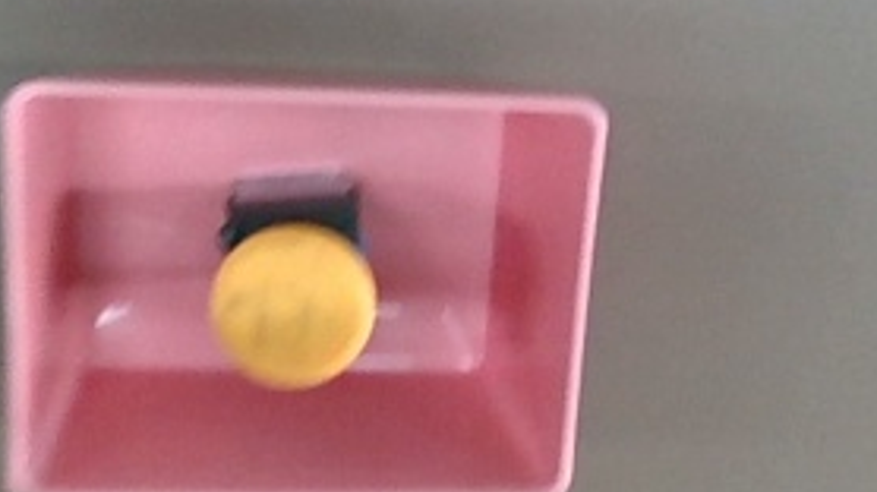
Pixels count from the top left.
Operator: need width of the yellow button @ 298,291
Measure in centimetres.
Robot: 3.9 cm
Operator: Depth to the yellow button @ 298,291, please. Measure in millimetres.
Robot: 287 mm
